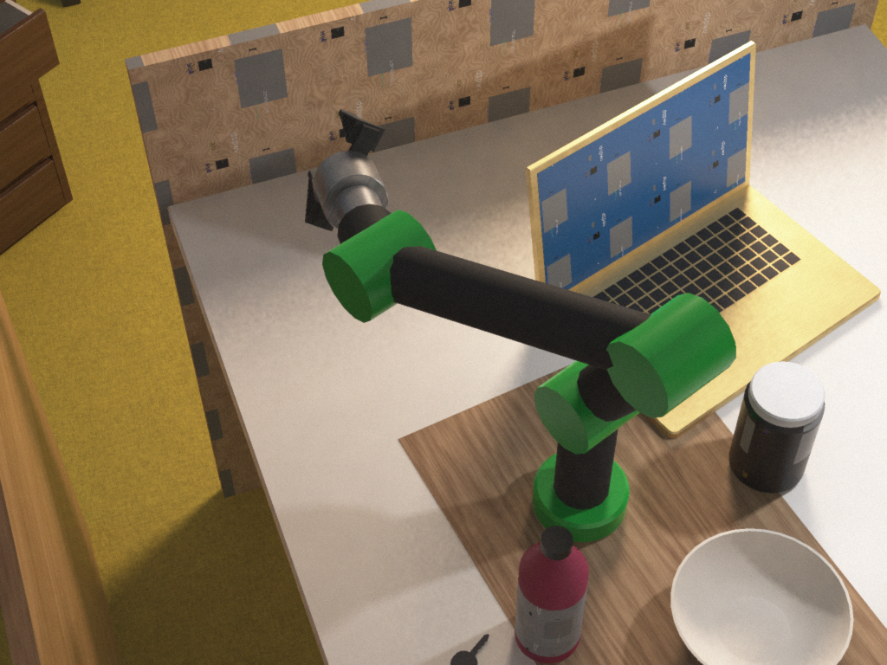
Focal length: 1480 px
- As seen in the photo, which lies farther from the camera: the jar at (777, 427) or the surface at (324, 243)? Tell me briefly.
- the surface at (324, 243)
- How far off is the bowl at (760, 602) from the surface at (366, 242)? (in feet) Tell me briefly.
- About 1.8 feet, straight-line.
- Check the photo: how much farther is the laptop at (689, 229) than the bottle at (551, 597)? (in feet) Tell me briefly.
- About 1.5 feet further away.
